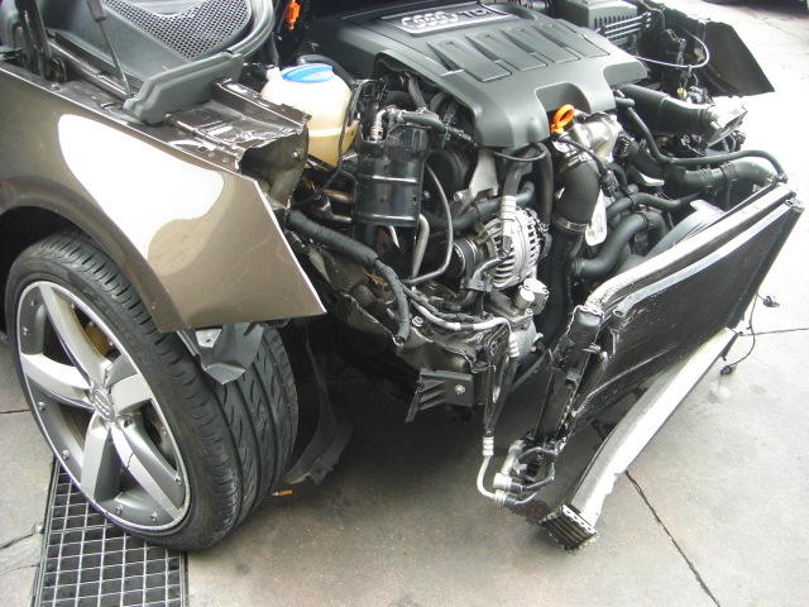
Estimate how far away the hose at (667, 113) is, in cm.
185.0
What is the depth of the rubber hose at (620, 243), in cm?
168.0
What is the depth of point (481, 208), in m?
1.622
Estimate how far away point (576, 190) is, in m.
1.620
